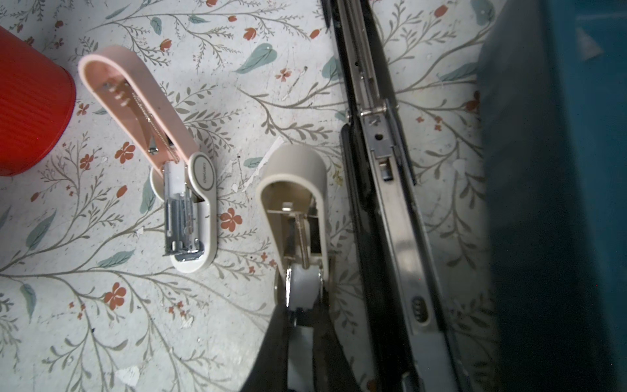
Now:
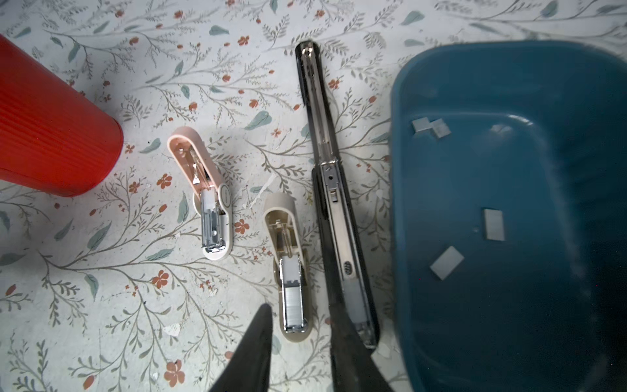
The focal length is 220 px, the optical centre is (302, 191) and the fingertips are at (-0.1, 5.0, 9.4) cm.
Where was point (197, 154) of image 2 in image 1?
[139, 97]
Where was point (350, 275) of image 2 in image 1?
[424, 323]
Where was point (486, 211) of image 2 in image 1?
out of view
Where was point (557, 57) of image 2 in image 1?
out of view
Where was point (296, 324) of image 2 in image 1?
out of view
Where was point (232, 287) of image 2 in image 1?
[216, 315]
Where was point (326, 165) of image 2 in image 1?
[370, 116]
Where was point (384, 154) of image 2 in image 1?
[466, 98]
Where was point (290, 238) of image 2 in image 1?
[309, 235]
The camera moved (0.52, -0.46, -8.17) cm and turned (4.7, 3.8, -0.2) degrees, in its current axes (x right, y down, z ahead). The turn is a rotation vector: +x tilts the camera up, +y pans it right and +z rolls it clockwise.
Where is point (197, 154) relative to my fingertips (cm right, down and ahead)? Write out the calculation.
Match in image 1: (139, 97)
Lens distortion: small
Corrected for the turn = (139, 97) rotated by (-4.7, -3.8, 0.2) degrees = (121, 113)
Parallax in x = 121 - 197 = -76 px
Pixels from centre = 121 - 302 = -181 px
Depth = (focal length · move right - pixels from centre · move ahead) / parallax = (220 · 0.52 - (-181) · (-8.17)) / (-76) = (114.4 - 1478.77) / (-76) = -1364.37 / (-76) = 18.0 cm
Right of the camera ≈ -8.6 cm
Down from the camera ≈ -2.8 cm
From the fingertips = (right, down, depth) - fingertips = (-8.6, -2.8, 18.0) - (-0.1, 5.0, 9.4) = (-8.5, -7.8, 8.6) cm
If I closed now, would that point be between the fingertips? no
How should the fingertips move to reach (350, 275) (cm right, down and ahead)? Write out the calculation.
Match in image 1: (424, 323)
Lens distortion: small
Corrected for the turn = (424, 323) rotated by (-4.7, -3.8, 0.2) degrees = (411, 344)
Parallax in y = 344 - 275 = 69 px
Pixels from centre = 344 - 191 = 153 px
Depth = (focal length · move down - pixels from centre · move ahead) / parallax = (220 · (-0.46) - 153 · (-8.17)) / 69 = (-101.2 - (-1250.01)) / 69 = 1148.81 / 69 = 16.6 cm
Right of the camera ≈ 3.7 cm
Down from the camera ≈ 6.0 cm
From the fingertips = (right, down, depth) - fingertips = (3.7, 6.0, 16.6) - (-0.1, 5.0, 9.4) = (3.8, 1.0, 7.2) cm
If I closed now, would that point be between the fingertips? no
